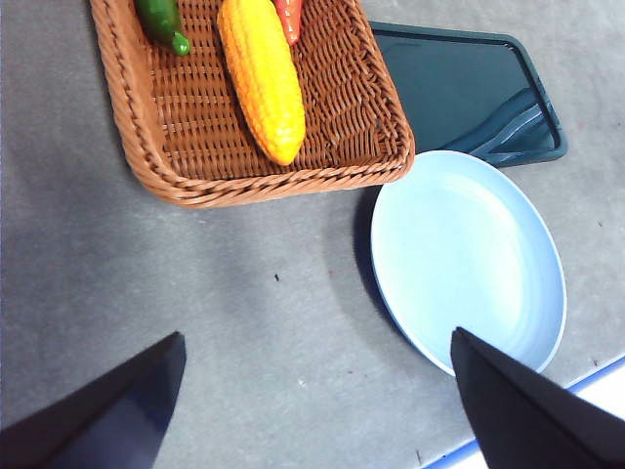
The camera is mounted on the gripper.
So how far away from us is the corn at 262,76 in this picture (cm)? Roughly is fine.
30
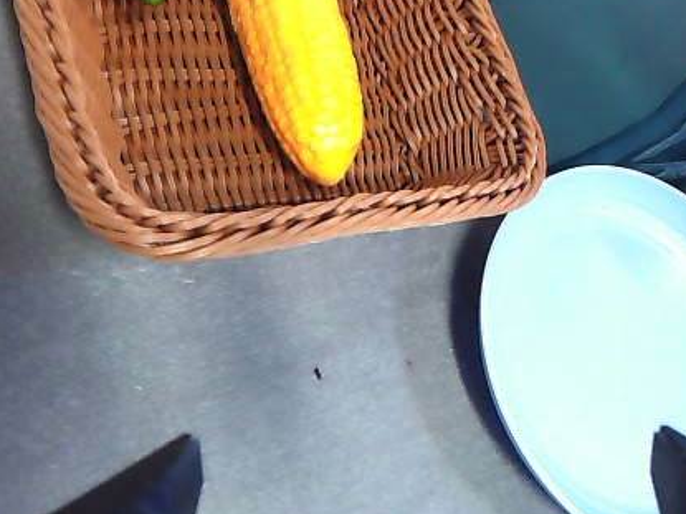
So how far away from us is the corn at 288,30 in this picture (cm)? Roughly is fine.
31
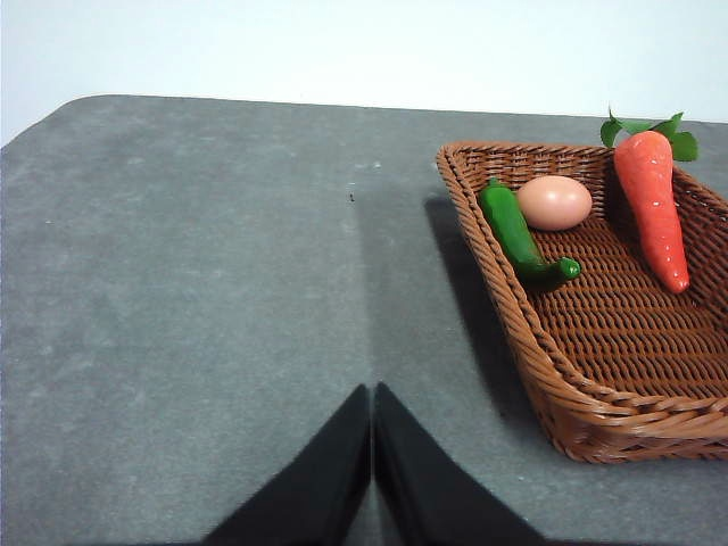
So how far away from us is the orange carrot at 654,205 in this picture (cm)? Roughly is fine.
38
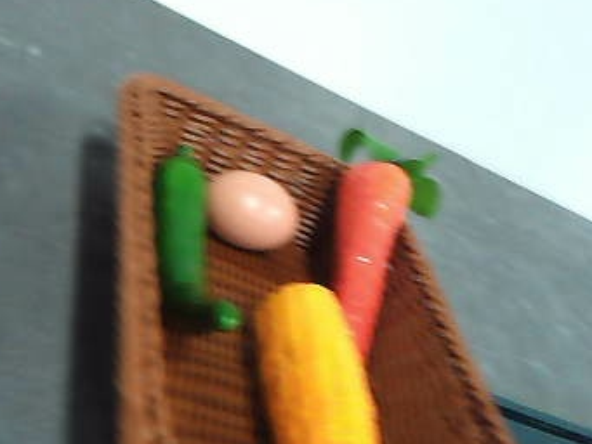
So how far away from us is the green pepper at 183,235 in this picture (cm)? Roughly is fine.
40
